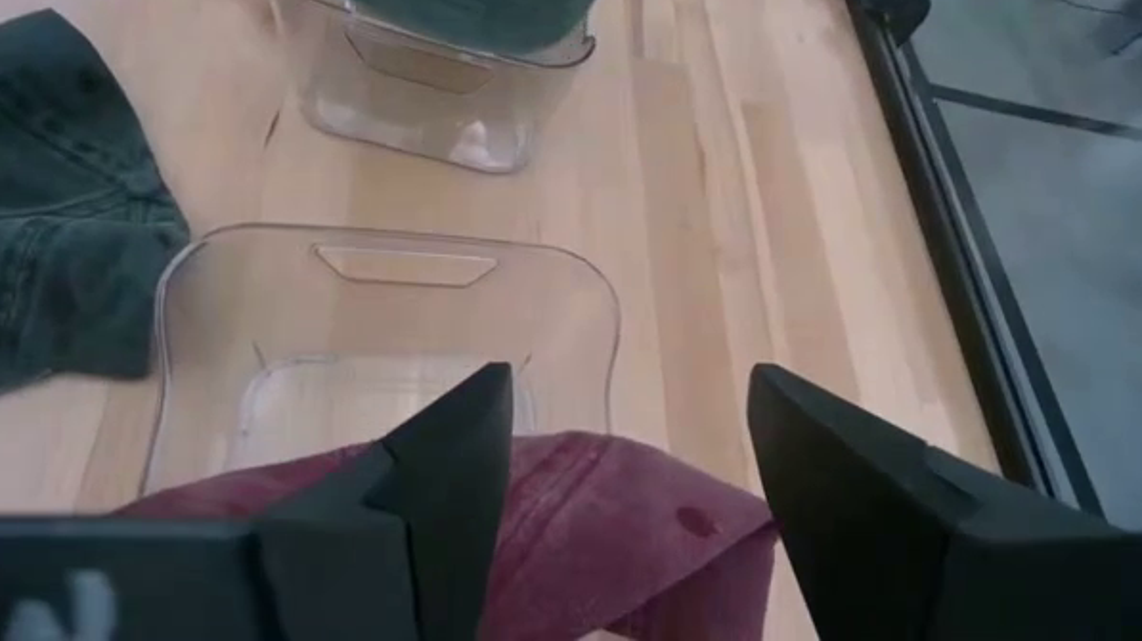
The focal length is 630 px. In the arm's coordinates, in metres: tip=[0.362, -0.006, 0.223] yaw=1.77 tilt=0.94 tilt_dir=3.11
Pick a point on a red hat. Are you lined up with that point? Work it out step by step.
Red hat: pixel (590, 525)
Going straight down, the gripper lands at: (557, 470)
Gap right in the picture: about 0.006 m
Gap up in the picture: about -0.012 m
Picture right, in the arm's axes = (cos(yaw), sin(yaw)) = (cos(1.77), sin(1.77)) = (-0.198, 0.980)
Picture up, in the arm's axes = (-sin(yaw), cos(yaw)) = (-0.980, -0.198)
Move = gap right * picture right + gap up * picture up = 0.006 * (-0.198, 0.980) + (-0.012) * (-0.980, -0.198) = (0.011, 0.008) m
New position = tip + move = (0.362, -0.006) + (0.011, 0.008) = (0.373, 0.002) m
Distance to move = sqrt(0.011^2 + 0.008^2) = 0.014 m
Lined up (within 0.02 m)? 0.014 < 0.02, so yes
